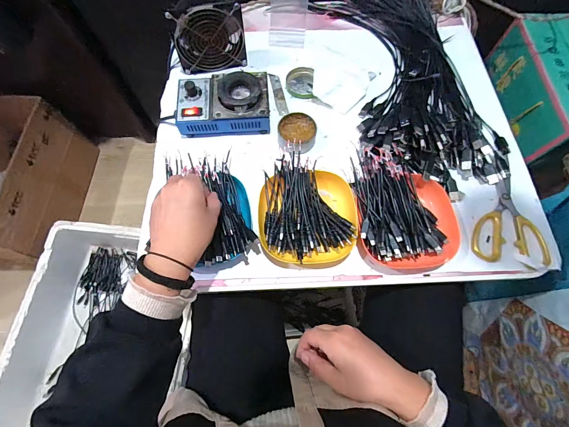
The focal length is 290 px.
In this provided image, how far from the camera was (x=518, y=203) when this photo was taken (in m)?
0.454

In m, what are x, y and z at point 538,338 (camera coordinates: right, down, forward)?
(0.464, 0.229, 0.539)

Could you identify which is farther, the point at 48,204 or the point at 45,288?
the point at 48,204

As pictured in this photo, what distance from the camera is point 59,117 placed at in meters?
0.898

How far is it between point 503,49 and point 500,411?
816mm

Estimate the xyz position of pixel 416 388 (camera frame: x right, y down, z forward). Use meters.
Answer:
(0.144, 0.191, 0.321)

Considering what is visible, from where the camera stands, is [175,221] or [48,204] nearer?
[175,221]

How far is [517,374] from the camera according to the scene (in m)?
0.589

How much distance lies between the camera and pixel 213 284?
0.411m

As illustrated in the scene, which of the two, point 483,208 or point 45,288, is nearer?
point 483,208

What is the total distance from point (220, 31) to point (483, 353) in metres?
0.872

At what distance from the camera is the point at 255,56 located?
1.849ft

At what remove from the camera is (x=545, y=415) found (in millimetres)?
531

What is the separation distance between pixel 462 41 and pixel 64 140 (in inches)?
42.94

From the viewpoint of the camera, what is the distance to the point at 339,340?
1.157 ft

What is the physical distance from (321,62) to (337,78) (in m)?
0.074

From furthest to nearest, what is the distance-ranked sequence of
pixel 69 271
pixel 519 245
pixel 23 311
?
pixel 69 271
pixel 23 311
pixel 519 245

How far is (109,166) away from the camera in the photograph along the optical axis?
1.045 meters

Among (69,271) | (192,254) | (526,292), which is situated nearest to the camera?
(192,254)

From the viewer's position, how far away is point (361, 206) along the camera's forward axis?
42.3cm

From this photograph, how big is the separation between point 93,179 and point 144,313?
3.091 feet

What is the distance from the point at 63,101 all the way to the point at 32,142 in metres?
0.165

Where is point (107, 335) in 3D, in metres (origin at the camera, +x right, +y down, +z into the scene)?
(-0.170, 0.117, 0.283)
